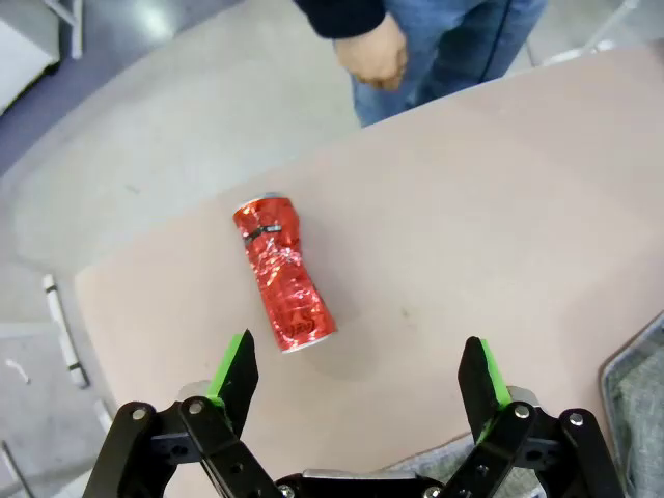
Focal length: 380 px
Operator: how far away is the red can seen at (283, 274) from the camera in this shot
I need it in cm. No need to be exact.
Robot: about 28 cm
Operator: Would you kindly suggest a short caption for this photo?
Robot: Crumpled red can before an open gripper
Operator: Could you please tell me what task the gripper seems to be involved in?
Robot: The gripper appears to be getting ready to pick something up from the table.
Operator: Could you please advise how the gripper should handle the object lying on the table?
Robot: Grip it gently across its narrow width, as its thin sides are already dented and could crumple further.
